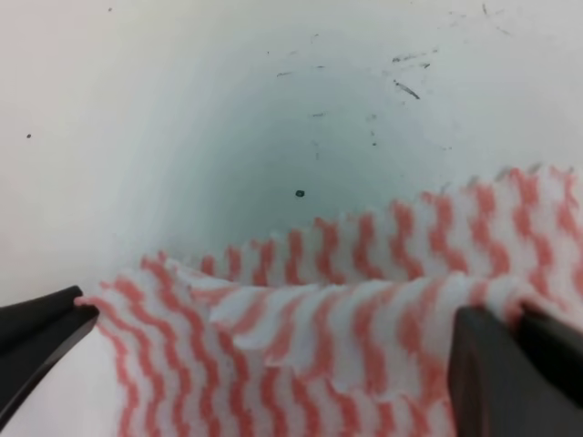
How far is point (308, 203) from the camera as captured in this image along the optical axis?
226mm

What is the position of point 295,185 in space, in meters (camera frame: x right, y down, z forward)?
(0.006, -0.020, 0.231)

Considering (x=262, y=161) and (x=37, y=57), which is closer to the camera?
(x=262, y=161)

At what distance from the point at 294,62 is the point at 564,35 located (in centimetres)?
10.7

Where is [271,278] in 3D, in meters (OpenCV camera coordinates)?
(-0.004, 0.018, 0.223)

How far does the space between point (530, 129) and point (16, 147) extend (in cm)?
25.6

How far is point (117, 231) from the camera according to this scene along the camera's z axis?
0.261m

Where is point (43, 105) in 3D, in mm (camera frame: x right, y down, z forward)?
(-130, -71, 306)

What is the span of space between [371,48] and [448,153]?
0.196ft

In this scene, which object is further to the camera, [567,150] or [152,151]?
[152,151]

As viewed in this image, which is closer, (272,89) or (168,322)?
(168,322)

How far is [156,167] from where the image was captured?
0.263 metres

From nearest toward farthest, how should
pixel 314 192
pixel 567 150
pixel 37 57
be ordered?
1. pixel 567 150
2. pixel 314 192
3. pixel 37 57

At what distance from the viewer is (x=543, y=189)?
19.3cm

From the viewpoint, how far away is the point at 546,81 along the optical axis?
7.99 inches

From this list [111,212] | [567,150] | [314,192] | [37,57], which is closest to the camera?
[567,150]

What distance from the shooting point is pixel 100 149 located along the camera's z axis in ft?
0.918

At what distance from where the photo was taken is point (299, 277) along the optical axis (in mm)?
218

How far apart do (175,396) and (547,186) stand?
0.504ft

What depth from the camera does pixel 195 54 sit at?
27.3cm

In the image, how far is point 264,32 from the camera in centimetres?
25.9

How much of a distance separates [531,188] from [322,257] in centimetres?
7.9

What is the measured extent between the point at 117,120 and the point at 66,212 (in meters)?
0.053
